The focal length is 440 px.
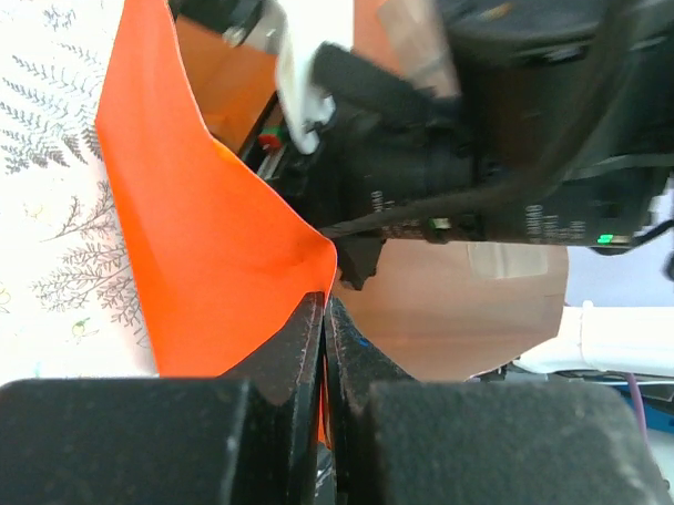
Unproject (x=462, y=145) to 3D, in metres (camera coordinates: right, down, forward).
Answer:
(0.042, -0.036, 0.147)

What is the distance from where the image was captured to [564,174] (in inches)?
4.44

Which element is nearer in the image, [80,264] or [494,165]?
[494,165]

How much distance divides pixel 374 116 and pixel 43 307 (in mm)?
277

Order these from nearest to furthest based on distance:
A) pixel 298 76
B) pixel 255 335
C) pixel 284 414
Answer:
pixel 284 414, pixel 298 76, pixel 255 335

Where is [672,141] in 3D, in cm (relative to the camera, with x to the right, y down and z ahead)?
(9.0, -3.0, 11.8)

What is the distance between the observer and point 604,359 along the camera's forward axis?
0.371 m

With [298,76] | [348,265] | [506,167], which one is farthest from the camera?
[348,265]

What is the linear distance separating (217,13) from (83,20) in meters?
0.260

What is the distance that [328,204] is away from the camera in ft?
0.573

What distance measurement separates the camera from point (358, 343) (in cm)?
9.8

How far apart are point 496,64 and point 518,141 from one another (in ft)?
0.082

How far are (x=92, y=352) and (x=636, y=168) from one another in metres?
0.346

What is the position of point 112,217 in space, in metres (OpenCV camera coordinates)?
(-0.178, -0.028, 0.339)

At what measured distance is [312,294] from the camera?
0.141m

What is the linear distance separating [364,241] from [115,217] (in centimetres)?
23.6

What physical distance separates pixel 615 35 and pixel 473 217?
0.264 feet

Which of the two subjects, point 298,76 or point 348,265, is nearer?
point 298,76

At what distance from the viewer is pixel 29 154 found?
308mm

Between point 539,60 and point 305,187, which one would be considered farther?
point 305,187

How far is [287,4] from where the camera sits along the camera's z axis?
0.136 metres

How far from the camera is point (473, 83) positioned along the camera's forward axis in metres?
0.111

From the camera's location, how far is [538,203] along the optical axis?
14.4cm
